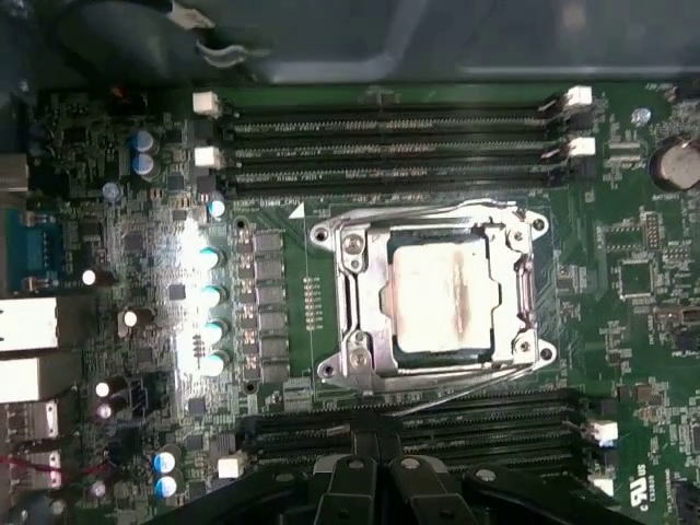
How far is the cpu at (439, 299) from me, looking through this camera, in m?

0.178 m

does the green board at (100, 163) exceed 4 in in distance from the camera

Yes

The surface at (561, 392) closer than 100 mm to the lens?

No

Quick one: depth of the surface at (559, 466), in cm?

18.3 cm

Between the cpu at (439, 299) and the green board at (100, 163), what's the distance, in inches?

5.9 in

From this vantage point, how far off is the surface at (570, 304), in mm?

191 mm

